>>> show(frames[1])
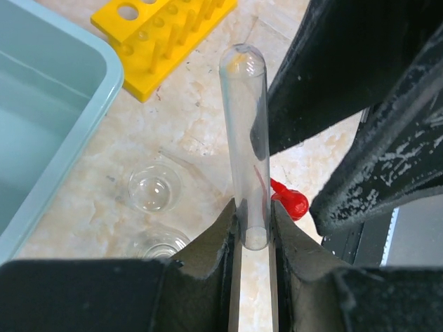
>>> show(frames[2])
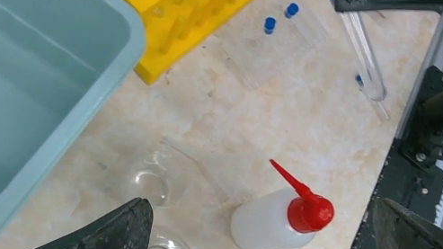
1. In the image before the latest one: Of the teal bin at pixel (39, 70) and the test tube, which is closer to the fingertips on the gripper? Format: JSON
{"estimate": "test tube"}
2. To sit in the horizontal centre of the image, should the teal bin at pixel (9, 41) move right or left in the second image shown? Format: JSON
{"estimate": "right"}
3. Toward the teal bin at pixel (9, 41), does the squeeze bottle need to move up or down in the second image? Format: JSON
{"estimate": "up"}
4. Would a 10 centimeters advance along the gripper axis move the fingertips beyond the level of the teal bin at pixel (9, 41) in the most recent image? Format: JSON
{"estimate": false}
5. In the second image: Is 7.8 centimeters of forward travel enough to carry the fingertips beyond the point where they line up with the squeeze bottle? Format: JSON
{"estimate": false}
